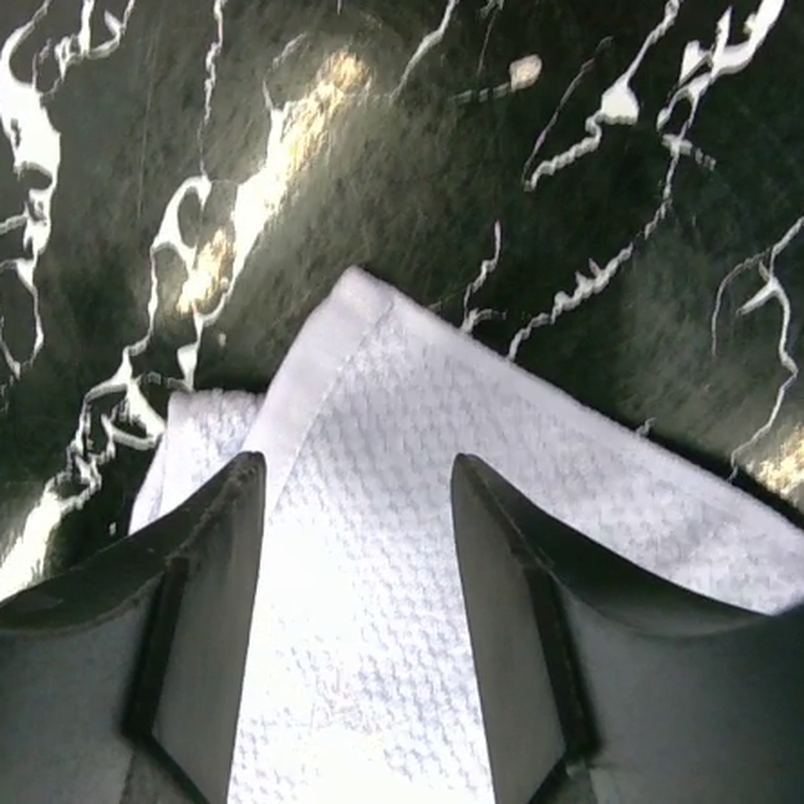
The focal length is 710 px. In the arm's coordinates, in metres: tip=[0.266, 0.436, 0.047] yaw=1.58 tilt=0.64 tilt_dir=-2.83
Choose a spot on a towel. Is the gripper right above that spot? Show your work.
Towel: at (360, 696)
Spot straight below the gripper: (381, 430)
Offset right in the image ≈ -0.005 m
Offset up in the image ≈ -0.074 m
Image right, in the arm's axes = (cos(yaw), sin(yaw)) = (cos(1.58), sin(1.58)) = (-0.009, 1.000)
Image up, in the arm's axes = (-sin(yaw), cos(yaw)) = (-1.000, -0.009)
Move = offset right × image right + offset up × image up = -0.005 × (-0.009, 1.000) + (-0.074) × (-1.000, -0.009) = (0.074, -0.004) m
Goal = tip + move = (0.266, 0.436) + (0.074, -0.004) = (0.340, 0.432) m
Distance to move = √(0.074² + (-0.004)²) = 0.074 m
Lined up (within 0.02 m)? 0.074 ≥ 0.02, so no
